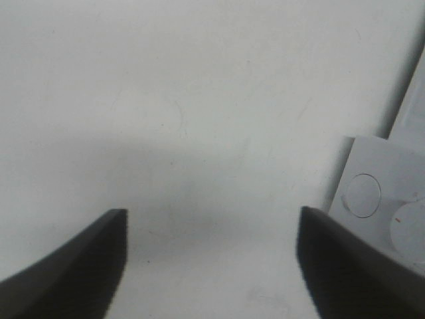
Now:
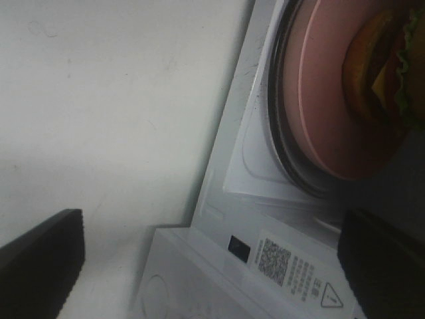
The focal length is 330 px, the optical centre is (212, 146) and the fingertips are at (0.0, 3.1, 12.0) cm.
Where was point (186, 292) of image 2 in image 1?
[408, 181]
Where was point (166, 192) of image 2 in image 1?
[364, 102]
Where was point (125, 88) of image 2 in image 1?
out of view
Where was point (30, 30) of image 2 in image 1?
out of view
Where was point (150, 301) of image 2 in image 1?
[354, 197]
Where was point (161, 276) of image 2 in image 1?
[368, 173]
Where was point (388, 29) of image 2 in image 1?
out of view
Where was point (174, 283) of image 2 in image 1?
[389, 176]
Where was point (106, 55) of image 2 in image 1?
out of view
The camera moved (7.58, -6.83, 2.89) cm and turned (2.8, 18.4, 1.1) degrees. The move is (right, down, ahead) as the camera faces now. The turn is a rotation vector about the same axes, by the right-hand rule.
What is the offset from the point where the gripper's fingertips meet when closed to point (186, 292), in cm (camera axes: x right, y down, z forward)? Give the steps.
Same point in image 1: (408, 181)
Lens distortion: small
With the camera's turn undone = (408, 181) rotated by (-2.8, -18.4, -1.1) degrees = (285, 190)
Shift in y = 190 - 292 = -102 px
Pixels from centre = 190 - 146 = 44 px
Depth = (focal length * move down - pixels from centre * move ahead) / shift = (330 * (-6.83) - 44 * 2.89) / (-102) = (-2253.9 - 127.16) / (-102) = -2381.06 / (-102) = 23.3 cm
Right of the camera = (x - centre x) * depth / focal length = (186 - 212) * 23.3 / 330 = -1.8 cm
Down from the camera = (y - centre y) * depth / focal length = (292 - 146) * 23.3 / 330 = 10.3 cm
Offset = (right, down, depth) - fingertips = (-1.8, 10.3, 23.3) - (0.0, 3.1, 12.0) = (-1.8, 7.2, 11.3) cm
Is that point where the fingertips would close? no
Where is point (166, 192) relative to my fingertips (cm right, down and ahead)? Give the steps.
Same point in image 1: (364, 102)
Lens distortion: small
With the camera's turn undone = (364, 102) rotated by (-2.8, -18.4, -1.1) degrees = (248, 120)
Shift in x = 248 - 166 = 82 px
Pixels from centre = 248 - 212 = 36 px
Depth = (focal length * move right - pixels from centre * move ahead) / shift = (330 * 7.58 - 36 * 2.89) / 82 = (2501.4 - 104.04) / 82 = 2397.36 / 82 = 29.2 cm
Right of the camera = (x - centre x) * depth / focal length = (166 - 212) * 29.2 / 330 = -4.1 cm
Down from the camera = (y - centre y) * depth / focal length = (192 - 146) * 29.2 / 330 = 4.1 cm
Offset = (right, down, depth) - fingertips = (-4.1, 4.1, 29.2) - (0.0, 3.1, 12.0) = (-4.1, 1.0, 17.2) cm
Is that point where the fingertips would close? no
